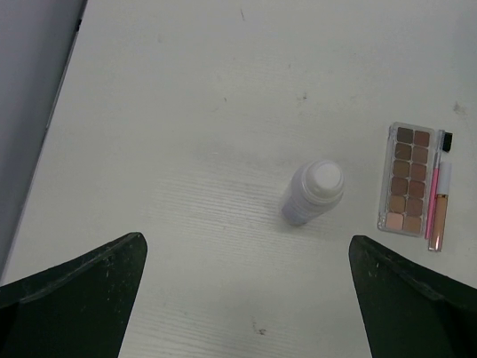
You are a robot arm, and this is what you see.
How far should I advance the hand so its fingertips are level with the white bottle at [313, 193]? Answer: 8.3 centimeters
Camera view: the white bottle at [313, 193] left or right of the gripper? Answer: Right
